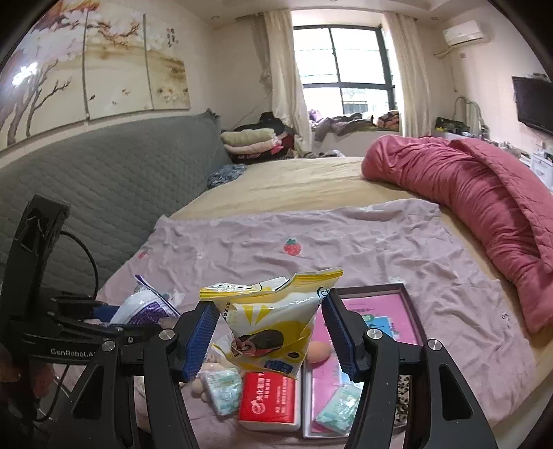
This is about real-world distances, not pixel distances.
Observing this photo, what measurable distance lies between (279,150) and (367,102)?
2363 mm

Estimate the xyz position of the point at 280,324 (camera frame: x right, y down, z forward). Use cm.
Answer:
(0.4, 4.7, 10.7)

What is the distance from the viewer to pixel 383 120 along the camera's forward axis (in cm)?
240.4

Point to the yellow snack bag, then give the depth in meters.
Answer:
(273, 318), 0.105 meters

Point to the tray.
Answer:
[395,311]

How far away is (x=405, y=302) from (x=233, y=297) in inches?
16.91

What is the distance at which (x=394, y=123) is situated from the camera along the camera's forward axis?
235.9 centimetres

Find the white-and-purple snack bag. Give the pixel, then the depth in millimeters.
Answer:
(145, 304), 156 millimeters

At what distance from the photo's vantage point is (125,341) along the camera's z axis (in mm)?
119

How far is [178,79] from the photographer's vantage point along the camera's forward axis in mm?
1414

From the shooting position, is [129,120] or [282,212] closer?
[282,212]

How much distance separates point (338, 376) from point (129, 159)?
3.766 ft

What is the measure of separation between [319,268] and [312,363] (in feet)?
0.880

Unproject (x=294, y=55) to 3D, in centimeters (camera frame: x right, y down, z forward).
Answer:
(27.4, -232.1, 201.0)

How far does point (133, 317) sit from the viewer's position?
0.147 metres

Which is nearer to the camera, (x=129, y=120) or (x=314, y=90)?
(x=129, y=120)

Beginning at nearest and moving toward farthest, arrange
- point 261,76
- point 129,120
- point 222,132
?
1. point 129,120
2. point 222,132
3. point 261,76

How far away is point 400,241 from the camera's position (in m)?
0.577

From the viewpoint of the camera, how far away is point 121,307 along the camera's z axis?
0.487ft

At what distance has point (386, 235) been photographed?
0.615 m
